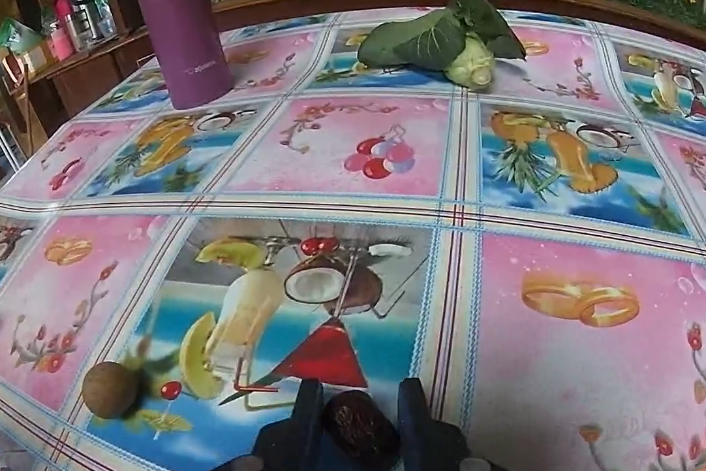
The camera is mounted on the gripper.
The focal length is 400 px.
> Which side of the dark brown wrinkled fruit at <363, 430>, left or right in the camera view, faces away from the round brown fruit at <111, 390>? Answer in JSON.
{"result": "right"}
> After a quarter turn counterclockwise, is the dark brown wrinkled fruit at <363, 430> below or above the round brown fruit at <111, 390>? Answer in JSON.
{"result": "above"}
